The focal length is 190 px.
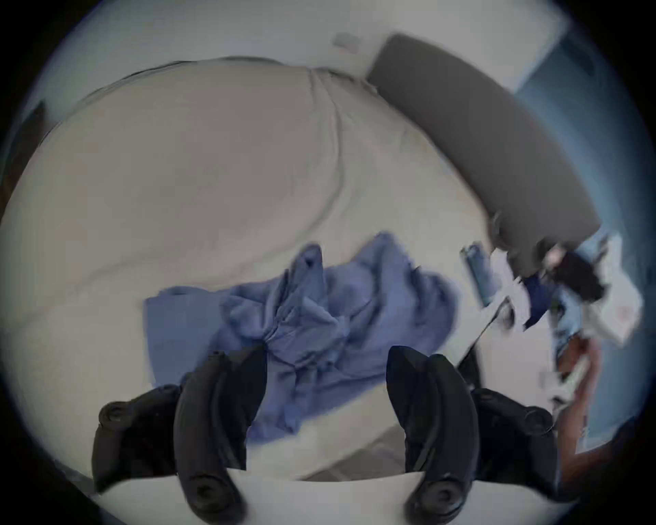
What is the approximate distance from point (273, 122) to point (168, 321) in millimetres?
406

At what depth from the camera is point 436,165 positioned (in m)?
0.609

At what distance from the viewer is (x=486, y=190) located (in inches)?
23.84

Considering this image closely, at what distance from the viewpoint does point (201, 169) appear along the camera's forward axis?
0.224 metres

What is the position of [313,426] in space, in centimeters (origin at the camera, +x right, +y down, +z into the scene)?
(-1.7, 17.8, 16.4)

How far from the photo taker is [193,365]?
0.452 feet

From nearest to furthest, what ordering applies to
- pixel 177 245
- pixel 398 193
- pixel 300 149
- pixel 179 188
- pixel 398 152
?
1. pixel 177 245
2. pixel 179 188
3. pixel 300 149
4. pixel 398 193
5. pixel 398 152

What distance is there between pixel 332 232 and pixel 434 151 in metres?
0.777

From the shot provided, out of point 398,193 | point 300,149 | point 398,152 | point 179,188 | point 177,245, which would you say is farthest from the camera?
point 398,152

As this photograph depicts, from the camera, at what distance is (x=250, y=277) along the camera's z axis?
0.641ft

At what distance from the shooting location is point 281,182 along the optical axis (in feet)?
0.886

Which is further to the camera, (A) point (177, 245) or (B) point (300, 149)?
(B) point (300, 149)

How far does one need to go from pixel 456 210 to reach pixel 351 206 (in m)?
0.420

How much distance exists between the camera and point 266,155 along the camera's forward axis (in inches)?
11.12

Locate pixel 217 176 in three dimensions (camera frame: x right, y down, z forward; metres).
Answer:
(-0.159, -0.125, 0.231)

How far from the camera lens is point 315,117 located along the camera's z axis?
0.404m

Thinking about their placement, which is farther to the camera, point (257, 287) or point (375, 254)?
point (375, 254)

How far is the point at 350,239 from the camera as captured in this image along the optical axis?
0.909ft

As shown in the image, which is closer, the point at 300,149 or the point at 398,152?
the point at 300,149

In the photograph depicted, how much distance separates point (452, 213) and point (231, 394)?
0.620 metres

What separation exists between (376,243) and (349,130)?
0.357 metres

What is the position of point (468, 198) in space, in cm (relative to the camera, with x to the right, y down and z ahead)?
(56.0, -26.1, 61.8)

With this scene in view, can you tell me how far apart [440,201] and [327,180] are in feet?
1.181
